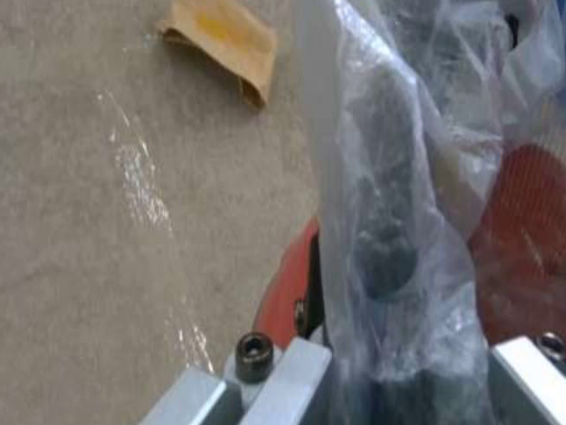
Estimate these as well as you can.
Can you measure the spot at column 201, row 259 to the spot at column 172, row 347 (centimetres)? roughly 9.0 cm
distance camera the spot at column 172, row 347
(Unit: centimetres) I'd say 49.5 cm.
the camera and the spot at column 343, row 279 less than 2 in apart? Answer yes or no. no
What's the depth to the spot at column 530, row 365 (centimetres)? 7.9 cm or so.
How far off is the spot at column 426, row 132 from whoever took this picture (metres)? Roughly 0.092 m.
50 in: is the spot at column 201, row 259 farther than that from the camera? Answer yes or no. no
